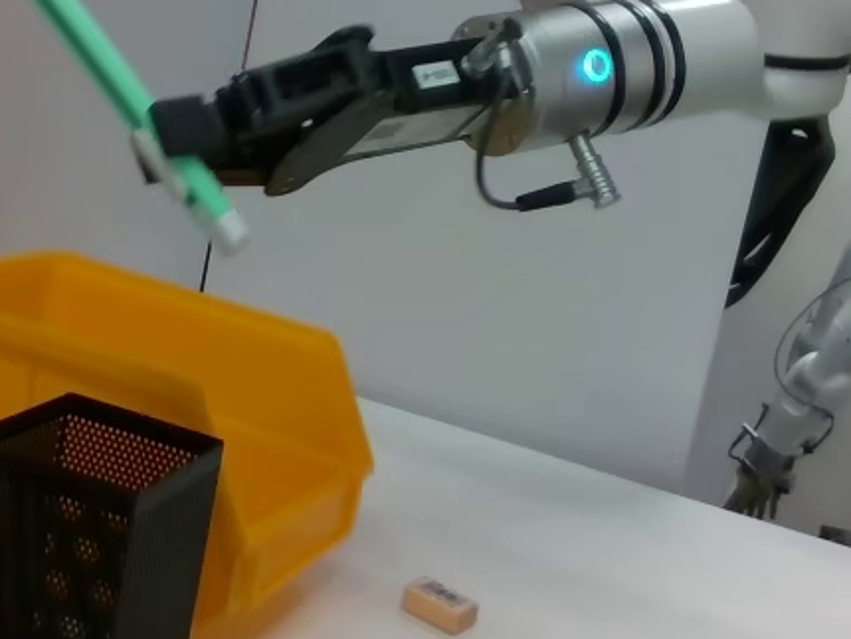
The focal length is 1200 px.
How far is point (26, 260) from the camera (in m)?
0.650
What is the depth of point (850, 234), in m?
2.472
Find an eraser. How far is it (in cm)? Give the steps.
Pixel: (430, 600)
Edges: (405, 588), (474, 623)
Size in the image = sqrt((474 - 405)^2 + (623 - 588)^2) = 77 px
Real size ≈ 3.6 cm
Distance from the camera = focal length * real size / size in the image = 1200 * 3.6 / 77 = 56.1 cm
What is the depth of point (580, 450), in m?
0.917
